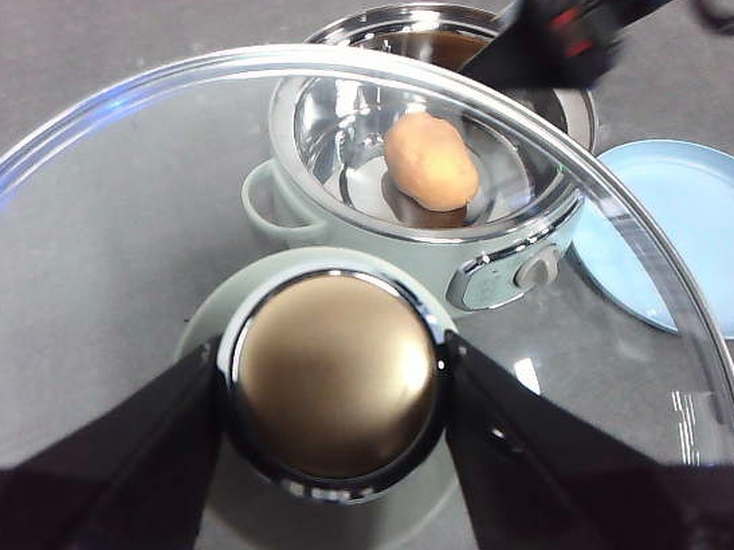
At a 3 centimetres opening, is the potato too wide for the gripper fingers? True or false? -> True
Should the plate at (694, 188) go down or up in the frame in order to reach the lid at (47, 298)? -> Down
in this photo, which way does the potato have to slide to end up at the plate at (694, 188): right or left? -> Right
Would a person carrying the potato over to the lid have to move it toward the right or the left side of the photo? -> Left
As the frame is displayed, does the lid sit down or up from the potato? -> Down
